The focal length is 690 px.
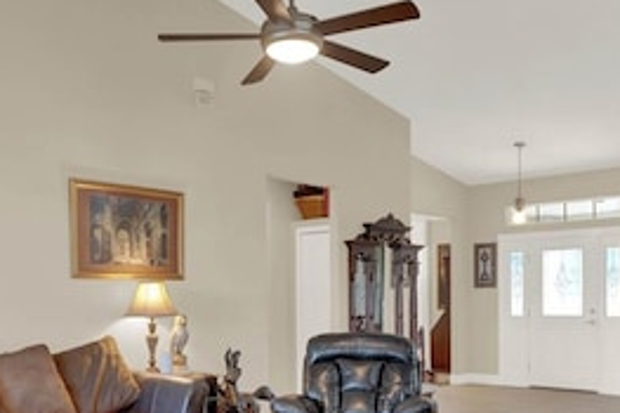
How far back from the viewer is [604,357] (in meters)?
8.59

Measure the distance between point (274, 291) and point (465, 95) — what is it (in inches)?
103

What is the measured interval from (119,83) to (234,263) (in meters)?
1.59

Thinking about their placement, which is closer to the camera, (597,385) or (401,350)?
(401,350)

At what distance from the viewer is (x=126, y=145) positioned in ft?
16.3

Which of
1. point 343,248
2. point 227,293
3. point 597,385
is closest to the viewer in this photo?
point 227,293

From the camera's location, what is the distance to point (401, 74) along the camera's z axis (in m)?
6.54

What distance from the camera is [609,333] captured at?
8616mm

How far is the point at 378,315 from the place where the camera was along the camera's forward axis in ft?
22.2

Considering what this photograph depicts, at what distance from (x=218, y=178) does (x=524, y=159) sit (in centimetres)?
460

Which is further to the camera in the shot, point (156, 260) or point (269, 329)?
point (269, 329)

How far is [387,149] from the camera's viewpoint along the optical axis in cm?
723

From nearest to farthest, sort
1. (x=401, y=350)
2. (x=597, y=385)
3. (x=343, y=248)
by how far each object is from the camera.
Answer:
1. (x=401, y=350)
2. (x=343, y=248)
3. (x=597, y=385)

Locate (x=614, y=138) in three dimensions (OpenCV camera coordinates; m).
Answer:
(3.27, -0.68, 7.76)

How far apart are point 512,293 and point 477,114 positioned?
123 inches

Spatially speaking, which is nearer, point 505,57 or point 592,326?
point 505,57

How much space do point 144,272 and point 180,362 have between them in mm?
699

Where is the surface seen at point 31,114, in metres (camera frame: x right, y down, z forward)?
(-1.78, -0.56, 4.50)

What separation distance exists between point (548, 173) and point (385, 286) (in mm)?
3523

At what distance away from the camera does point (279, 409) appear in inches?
162

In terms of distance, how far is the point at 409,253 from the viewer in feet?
23.5

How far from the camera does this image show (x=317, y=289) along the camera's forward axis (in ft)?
22.2

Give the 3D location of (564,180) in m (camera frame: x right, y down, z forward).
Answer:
(3.28, -0.28, 9.20)
